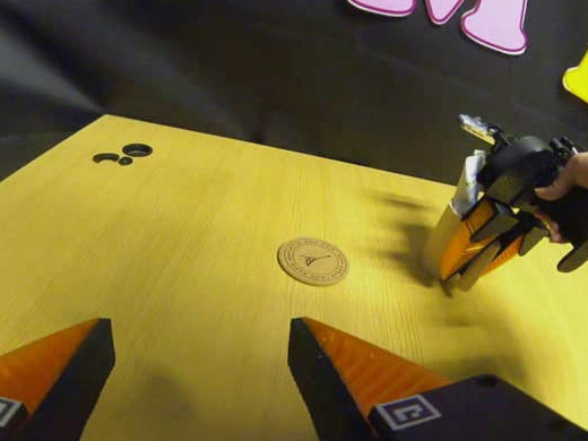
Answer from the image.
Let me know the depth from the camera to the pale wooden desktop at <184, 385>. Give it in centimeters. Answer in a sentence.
Along the camera's viewing axis, the pale wooden desktop at <184, 385> is 26.1cm out.
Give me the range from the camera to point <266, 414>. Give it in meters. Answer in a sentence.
Looking through the camera, point <266, 414> is about 0.258m away.
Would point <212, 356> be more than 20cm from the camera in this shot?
yes
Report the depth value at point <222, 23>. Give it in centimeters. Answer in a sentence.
The distance between the lens and point <222, 23> is 48.3cm.
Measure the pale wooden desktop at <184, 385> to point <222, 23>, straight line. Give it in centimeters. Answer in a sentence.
Going straight from the pale wooden desktop at <184, 385> to point <222, 23> covers 55.4cm.
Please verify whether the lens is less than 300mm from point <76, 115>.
no
